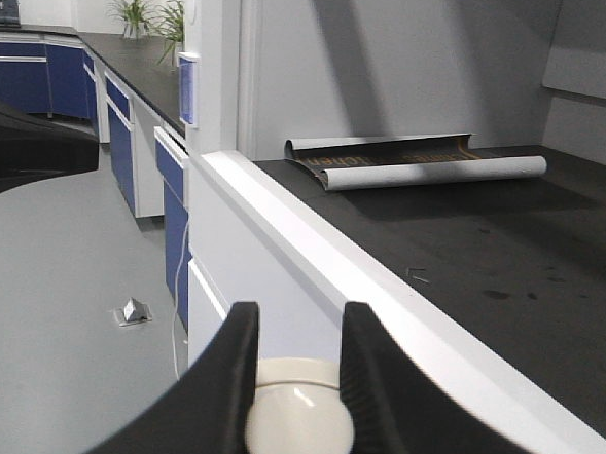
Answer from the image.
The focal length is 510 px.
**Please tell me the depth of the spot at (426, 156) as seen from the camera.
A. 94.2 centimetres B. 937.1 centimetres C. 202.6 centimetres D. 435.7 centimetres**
A

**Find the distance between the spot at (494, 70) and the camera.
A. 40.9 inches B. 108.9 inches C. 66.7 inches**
A

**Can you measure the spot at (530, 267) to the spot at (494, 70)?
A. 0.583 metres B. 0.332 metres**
A

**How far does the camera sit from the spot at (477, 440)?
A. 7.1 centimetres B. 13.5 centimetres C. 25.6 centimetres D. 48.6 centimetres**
A

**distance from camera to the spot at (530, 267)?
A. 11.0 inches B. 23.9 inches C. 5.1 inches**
B

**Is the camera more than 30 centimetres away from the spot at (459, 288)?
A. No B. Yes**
B

